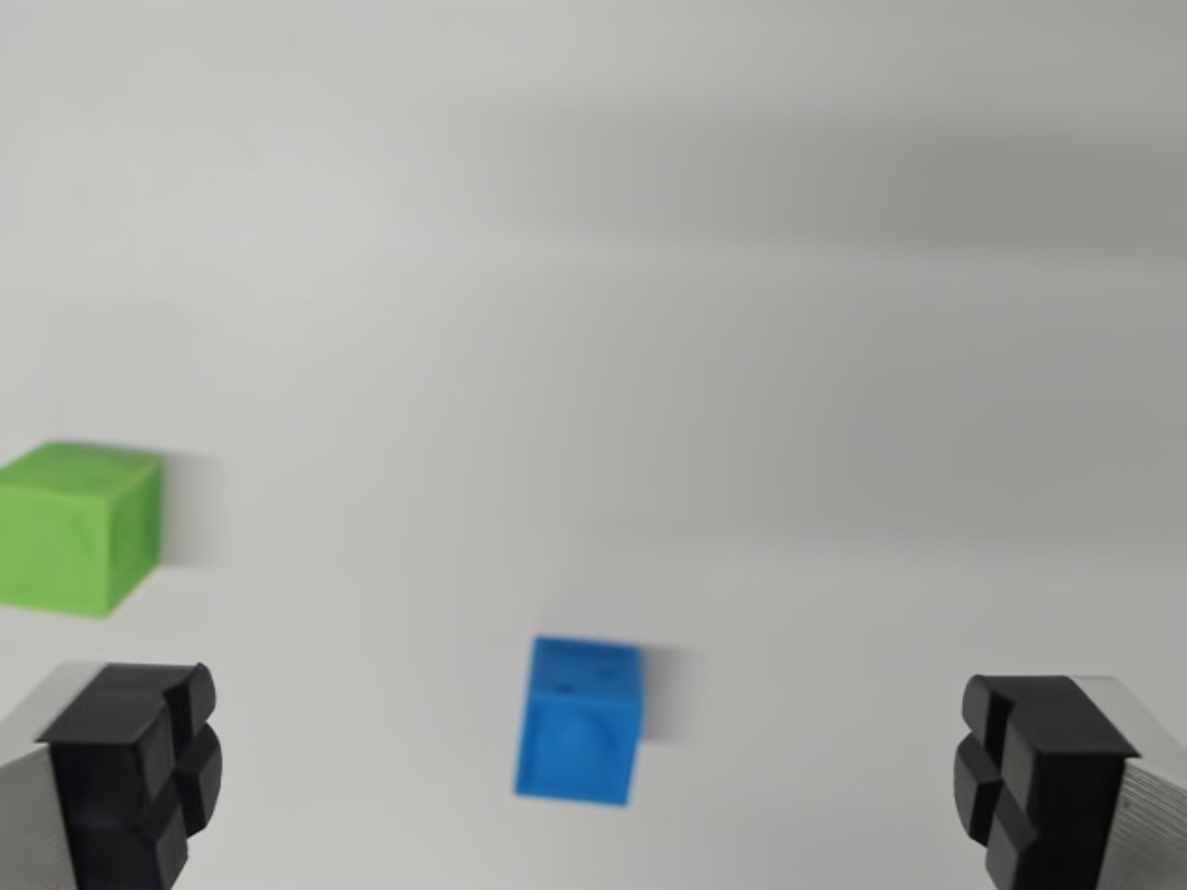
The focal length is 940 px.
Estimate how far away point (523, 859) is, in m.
0.506
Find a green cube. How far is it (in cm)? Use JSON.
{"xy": [78, 527], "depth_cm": 39.0}
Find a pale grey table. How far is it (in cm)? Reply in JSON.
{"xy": [742, 334], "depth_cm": 42.6}
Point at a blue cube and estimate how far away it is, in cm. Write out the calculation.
Position in the image: (583, 722)
Edges: (573, 799), (590, 643)
Size in pixels = sqrt((590 - 573)^2 + (799 - 643)^2) = 157 px
Actual size: about 7.3 cm
Distance from the camera = focal length * actual size / size in pixels = 940 * 7.3 / 157 = 43.7 cm
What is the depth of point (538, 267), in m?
0.415
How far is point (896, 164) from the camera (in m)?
0.406
